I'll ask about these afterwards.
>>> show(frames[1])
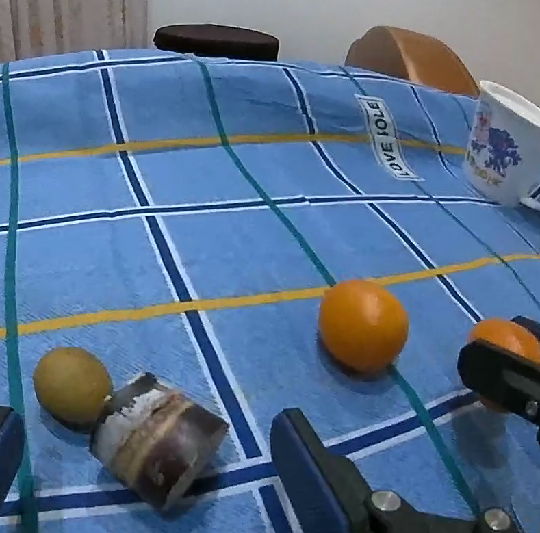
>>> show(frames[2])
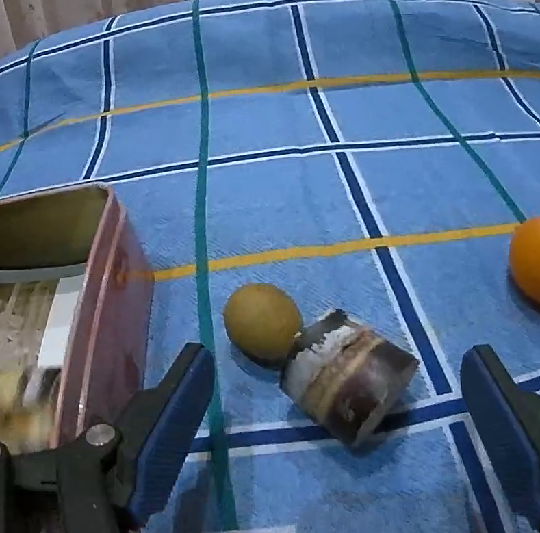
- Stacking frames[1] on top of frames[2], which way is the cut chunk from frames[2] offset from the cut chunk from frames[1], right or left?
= right
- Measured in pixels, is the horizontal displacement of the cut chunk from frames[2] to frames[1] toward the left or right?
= left
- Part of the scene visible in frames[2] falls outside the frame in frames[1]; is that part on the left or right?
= left
